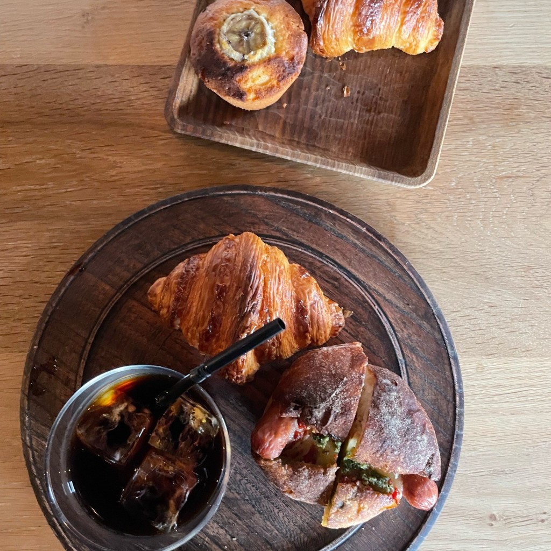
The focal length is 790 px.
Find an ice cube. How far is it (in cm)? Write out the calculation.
Pixel: (159, 489)
Edges: (143, 518), (175, 459)
Size in pixels = sqrt((175 - 143)^2 + (518 - 459)^2) = 67 px
Real size: about 3.6 cm
Depth = focal length * real size / size in pixels = 790 * 3.6 / 67 = 42.4 cm
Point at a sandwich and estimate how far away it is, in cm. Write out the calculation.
Pixel: (347, 438)
Edges: (274, 390), (436, 498)
Size in pixels = sqrt((436 - 274)^2 + (498 - 390)^2) = 195 px
Real size: about 10.9 cm
Depth = focal length * real size / size in pixels = 790 * 10.9 / 195 = 44.2 cm
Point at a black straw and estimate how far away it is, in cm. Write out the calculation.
Pixel: (220, 361)
Edges: (157, 402), (282, 320)
Size in pixels = sqrt((282 - 157)^2 + (402 - 320)^2) = 149 px
Real size: about 7.5 cm
Depth = focal length * real size / size in pixels = 790 * 7.5 / 149 = 39.8 cm
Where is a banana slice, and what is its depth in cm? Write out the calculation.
Pixel: (247, 37)
Edges: (220, 29), (275, 44)
Size in pixels = sqrt((275 - 220)^2 + (44 - 29)^2) = 57 px
Real size: about 3.5 cm
Depth = focal length * real size / size in pixels = 790 * 3.5 / 57 = 48.5 cm
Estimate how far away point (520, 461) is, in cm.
52.1
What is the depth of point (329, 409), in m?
0.432
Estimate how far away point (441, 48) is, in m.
0.528
